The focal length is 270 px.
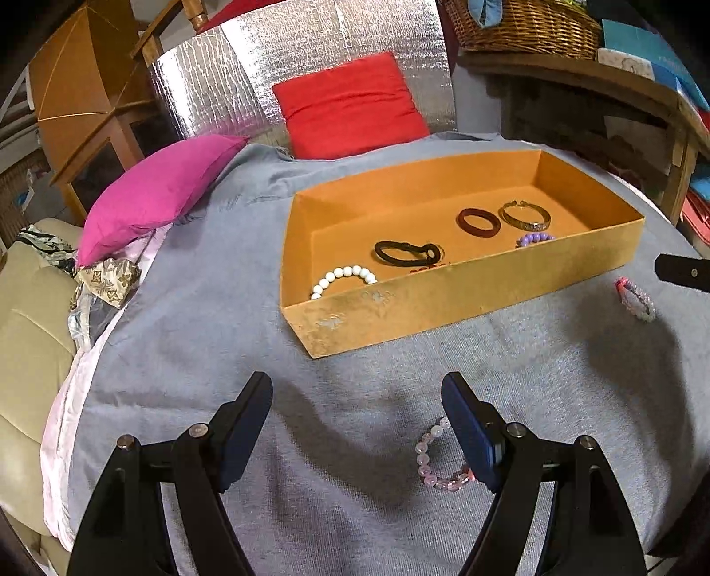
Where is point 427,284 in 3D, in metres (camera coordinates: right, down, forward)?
(0.047, -0.013, 0.169)

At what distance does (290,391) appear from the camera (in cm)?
19.9

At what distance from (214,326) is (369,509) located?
237mm

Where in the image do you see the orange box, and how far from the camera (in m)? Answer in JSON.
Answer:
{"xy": [443, 297], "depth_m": 0.179}

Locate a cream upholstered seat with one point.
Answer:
(31, 319)

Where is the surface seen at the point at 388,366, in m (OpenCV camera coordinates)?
(0.024, 0.045, 0.194)

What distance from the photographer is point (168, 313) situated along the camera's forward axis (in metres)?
0.314

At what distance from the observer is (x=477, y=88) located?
27.81 inches

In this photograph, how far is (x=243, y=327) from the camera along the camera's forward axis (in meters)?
0.260

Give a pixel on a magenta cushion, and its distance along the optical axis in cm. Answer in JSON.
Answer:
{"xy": [155, 195], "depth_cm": 33.0}

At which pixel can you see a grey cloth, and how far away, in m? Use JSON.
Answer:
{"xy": [221, 310], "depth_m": 0.287}

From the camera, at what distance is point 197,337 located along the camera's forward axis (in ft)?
0.872

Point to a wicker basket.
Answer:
[524, 26]

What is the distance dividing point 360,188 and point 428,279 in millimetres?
195

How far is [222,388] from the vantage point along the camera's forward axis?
21.3 cm

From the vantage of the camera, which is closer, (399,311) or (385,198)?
(399,311)

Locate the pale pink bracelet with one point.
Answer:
[437, 456]

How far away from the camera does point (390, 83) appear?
24.37 inches

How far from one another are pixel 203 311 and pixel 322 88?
2.449ft

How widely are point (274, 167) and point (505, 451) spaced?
23.96 inches

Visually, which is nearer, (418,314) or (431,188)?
(418,314)

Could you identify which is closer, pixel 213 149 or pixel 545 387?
pixel 545 387

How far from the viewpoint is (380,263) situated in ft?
0.875
